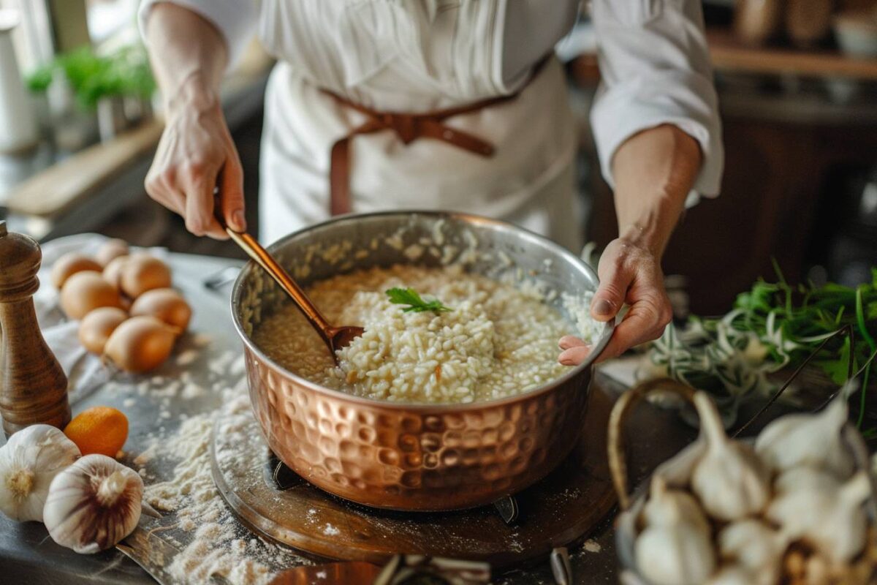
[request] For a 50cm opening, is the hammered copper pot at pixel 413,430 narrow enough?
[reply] Yes
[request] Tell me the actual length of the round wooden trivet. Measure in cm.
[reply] Around 28.5cm
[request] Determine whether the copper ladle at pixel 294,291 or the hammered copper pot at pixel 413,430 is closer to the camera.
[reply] The hammered copper pot
